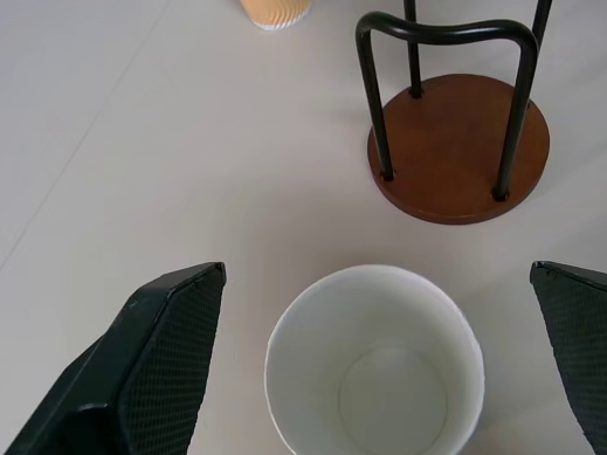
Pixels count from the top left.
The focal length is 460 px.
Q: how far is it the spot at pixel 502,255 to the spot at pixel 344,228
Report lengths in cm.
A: 9.0 cm.
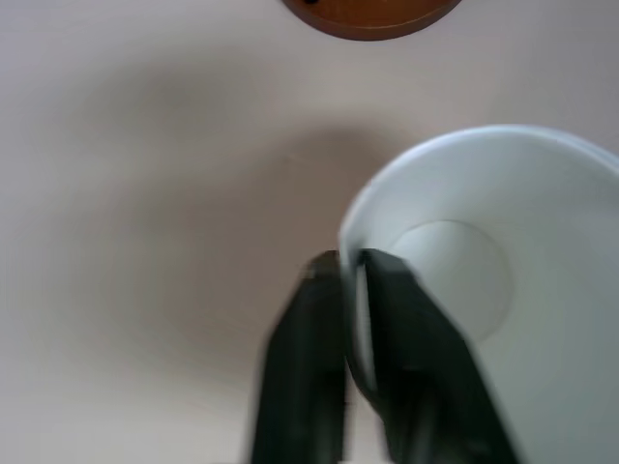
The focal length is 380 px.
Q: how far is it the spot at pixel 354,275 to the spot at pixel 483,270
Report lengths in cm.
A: 7.0 cm.
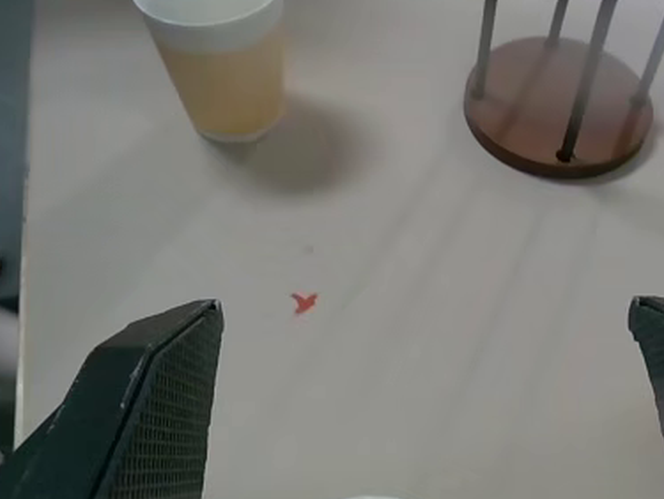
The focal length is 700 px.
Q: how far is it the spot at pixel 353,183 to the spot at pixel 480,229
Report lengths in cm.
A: 7.0 cm.
